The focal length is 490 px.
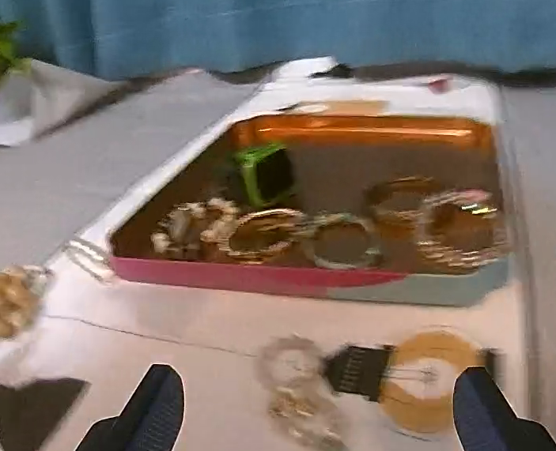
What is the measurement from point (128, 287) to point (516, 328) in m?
0.22

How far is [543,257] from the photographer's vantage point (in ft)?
0.81

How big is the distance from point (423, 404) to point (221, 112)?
1.606 feet

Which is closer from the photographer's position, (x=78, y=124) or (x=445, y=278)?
(x=445, y=278)

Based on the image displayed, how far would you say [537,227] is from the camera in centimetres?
27.3

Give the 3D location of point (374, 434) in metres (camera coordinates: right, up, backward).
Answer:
(0.036, -0.080, -0.173)

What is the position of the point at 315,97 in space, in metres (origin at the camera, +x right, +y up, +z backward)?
(0.046, 0.161, -0.596)

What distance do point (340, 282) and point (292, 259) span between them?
2.05 inches

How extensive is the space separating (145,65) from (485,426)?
31.97 inches

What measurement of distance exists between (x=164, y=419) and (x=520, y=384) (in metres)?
0.15

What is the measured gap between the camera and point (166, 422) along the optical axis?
95 millimetres

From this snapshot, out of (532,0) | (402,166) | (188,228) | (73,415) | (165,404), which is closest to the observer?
(165,404)

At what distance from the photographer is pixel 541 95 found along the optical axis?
1.667ft

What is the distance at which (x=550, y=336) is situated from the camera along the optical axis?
0.643ft

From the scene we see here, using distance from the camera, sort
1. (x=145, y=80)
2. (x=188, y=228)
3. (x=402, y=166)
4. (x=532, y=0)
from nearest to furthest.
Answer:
(x=188, y=228)
(x=402, y=166)
(x=532, y=0)
(x=145, y=80)

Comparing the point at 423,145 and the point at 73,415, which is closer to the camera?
the point at 73,415

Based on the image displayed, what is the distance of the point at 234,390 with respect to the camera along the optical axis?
20.6 centimetres

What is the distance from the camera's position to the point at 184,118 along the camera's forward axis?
0.61m

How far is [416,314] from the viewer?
228 millimetres

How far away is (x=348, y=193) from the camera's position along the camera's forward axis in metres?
0.35

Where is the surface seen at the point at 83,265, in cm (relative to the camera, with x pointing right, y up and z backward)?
(-13.7, -2.7, -32.3)

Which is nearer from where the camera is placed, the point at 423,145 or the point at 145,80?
the point at 423,145

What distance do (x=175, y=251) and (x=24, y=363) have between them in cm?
12.3
